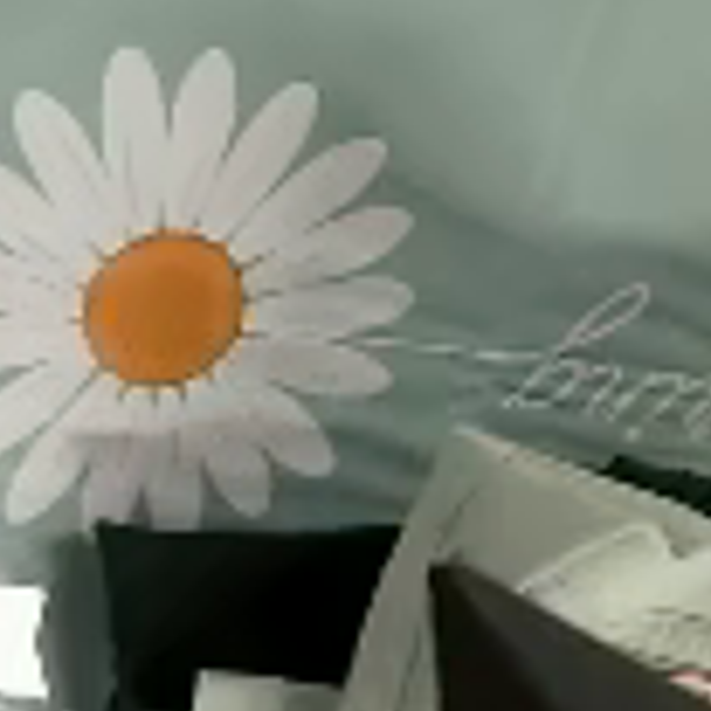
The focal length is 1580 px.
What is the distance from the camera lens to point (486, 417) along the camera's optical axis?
40.4 cm

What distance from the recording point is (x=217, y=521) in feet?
1.269

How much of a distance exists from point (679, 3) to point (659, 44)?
0.034 feet

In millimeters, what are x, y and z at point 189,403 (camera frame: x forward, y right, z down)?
(371, -39, 11)

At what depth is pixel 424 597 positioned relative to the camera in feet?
1.077

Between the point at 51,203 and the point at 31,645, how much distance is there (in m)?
0.113

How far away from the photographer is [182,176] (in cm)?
34.8

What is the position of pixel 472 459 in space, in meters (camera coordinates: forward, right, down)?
(0.325, 0.023, 0.021)

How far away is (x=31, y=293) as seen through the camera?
0.344 metres

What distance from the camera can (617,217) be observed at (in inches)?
15.59

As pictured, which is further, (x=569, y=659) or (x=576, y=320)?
(x=576, y=320)

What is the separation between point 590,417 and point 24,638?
0.154 m

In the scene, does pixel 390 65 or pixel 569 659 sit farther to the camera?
pixel 390 65

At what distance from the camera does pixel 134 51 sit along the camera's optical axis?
0.331 metres

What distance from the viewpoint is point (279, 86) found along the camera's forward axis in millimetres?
348

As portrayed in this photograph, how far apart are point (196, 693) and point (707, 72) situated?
7.41 inches

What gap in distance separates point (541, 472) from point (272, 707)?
84 millimetres

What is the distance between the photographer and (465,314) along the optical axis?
390mm

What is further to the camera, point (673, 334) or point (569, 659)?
point (673, 334)

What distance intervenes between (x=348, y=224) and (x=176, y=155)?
4.6 cm

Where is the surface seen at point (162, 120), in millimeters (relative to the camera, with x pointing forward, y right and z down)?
(340, -42, -51)
